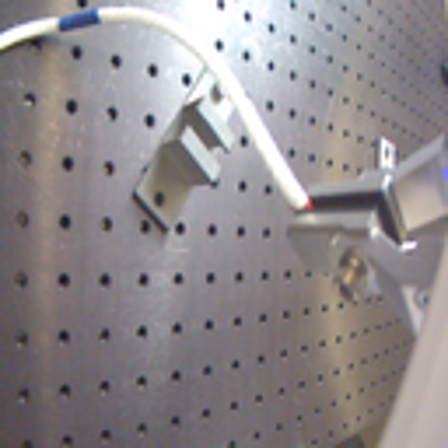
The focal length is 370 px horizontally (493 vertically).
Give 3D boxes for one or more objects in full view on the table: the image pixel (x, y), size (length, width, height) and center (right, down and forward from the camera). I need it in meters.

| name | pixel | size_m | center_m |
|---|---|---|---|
| gray metal bracket | [183, 159] | [0.080, 0.045, 0.029] | [-0.013, -0.031, 0.225] |

